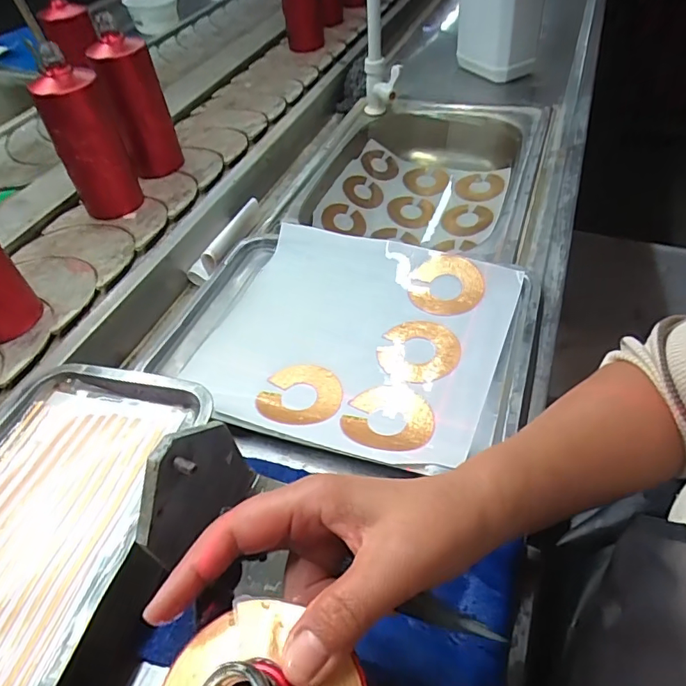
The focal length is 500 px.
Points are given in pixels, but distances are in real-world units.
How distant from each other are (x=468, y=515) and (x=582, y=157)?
0.69m

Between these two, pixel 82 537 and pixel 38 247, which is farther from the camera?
pixel 38 247

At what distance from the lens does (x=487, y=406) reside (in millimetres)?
459

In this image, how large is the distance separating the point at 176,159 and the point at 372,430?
1.946 feet

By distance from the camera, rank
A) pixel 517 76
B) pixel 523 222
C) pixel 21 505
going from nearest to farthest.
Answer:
1. pixel 21 505
2. pixel 523 222
3. pixel 517 76

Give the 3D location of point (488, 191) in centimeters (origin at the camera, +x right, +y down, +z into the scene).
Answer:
(23.3, -24.3, 80.4)

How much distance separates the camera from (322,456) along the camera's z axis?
17.59 inches

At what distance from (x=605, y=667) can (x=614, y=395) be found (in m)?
0.15

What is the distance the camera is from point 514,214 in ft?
2.15

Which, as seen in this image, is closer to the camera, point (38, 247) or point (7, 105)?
point (38, 247)

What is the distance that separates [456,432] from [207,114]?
0.78 m

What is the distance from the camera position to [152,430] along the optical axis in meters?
0.43

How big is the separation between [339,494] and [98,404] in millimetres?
330

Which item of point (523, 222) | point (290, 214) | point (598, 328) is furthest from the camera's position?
point (598, 328)

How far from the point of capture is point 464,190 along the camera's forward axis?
823mm

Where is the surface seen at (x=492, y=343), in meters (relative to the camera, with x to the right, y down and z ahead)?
(0.155, 0.001, 0.521)

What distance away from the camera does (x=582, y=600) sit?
375 millimetres

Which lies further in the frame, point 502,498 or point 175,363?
point 175,363

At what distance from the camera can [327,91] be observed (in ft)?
2.92

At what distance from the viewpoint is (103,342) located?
0.57 m

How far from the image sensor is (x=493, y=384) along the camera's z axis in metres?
0.47

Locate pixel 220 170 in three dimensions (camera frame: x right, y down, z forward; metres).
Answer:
(-0.194, -0.273, 0.797)

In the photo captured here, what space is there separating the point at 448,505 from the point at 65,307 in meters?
0.54
